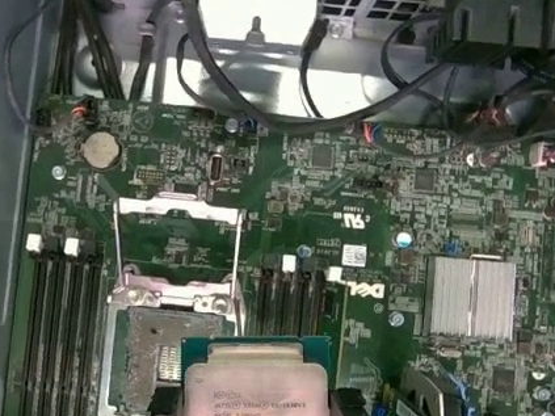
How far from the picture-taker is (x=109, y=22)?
0.30m

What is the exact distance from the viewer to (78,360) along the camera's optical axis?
277 millimetres

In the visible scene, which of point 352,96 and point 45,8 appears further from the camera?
point 352,96

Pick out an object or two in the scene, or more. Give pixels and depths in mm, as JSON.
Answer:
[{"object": "cpu cover", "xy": [179, 228], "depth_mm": 286}]

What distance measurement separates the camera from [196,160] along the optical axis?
0.29 meters

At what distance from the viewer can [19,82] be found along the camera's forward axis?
0.852 feet

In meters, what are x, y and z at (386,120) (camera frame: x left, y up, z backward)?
(-0.063, 0.051, -0.309)

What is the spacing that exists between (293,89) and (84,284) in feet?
0.53

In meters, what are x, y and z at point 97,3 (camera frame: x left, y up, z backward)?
(0.106, 0.121, -0.298)

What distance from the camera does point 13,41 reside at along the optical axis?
24.5 centimetres

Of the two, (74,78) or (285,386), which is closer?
(285,386)

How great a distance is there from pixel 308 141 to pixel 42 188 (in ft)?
0.50

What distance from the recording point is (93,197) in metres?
0.28

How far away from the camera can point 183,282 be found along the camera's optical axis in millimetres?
284

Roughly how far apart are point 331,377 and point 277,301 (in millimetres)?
52

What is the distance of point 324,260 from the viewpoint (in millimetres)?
291

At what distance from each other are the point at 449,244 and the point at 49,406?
0.24 metres
